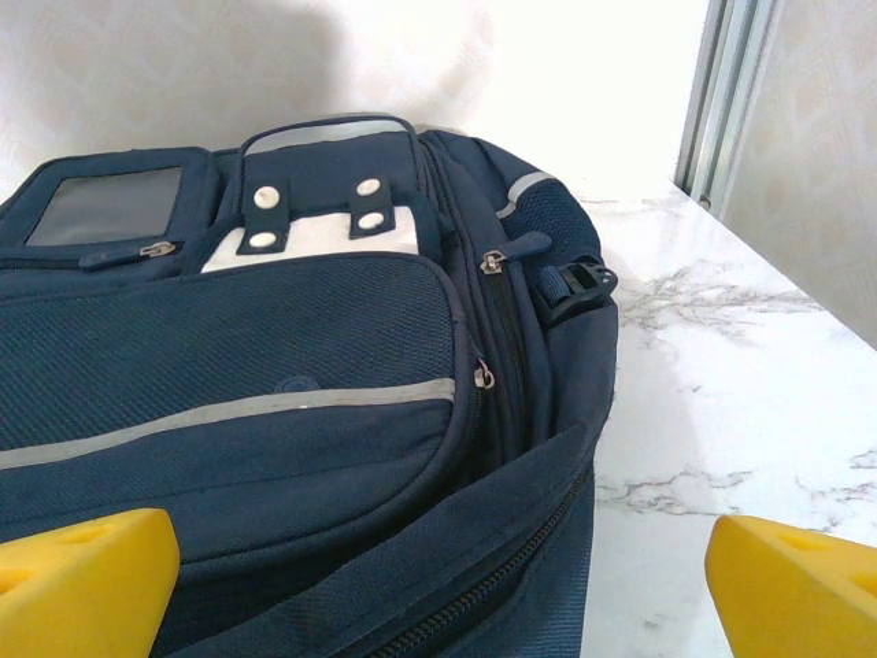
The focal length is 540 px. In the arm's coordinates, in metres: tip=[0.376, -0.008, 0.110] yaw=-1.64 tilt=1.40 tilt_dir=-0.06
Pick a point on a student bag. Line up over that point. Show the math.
Student bag: pixel (276, 357)
Where the gripper would land: (449, 617)
Gap right in the picture ≈ -0.063 m
Gap up in the picture ≈ 0.101 m
Picture right, in the arm's axes = (cos(yaw), sin(yaw)) = (cos(-1.64), sin(-1.64)) = (-0.069, -0.998)
Picture up, in the arm's axes = (-sin(yaw), cos(yaw)) = (0.998, -0.069)
Move = gap right × picture right + gap up × picture up = -0.063 × (-0.069, -0.998) + 0.101 × (0.998, -0.069) = (0.105, 0.056) m
Target = tip + move = (0.376, -0.008) + (0.105, 0.056) = (0.481, 0.048) m
Distance to move = √(0.105² + 0.056²) = 0.119 m
Lined up already (within 0.02 m)? 0.119 ≥ 0.02, so no
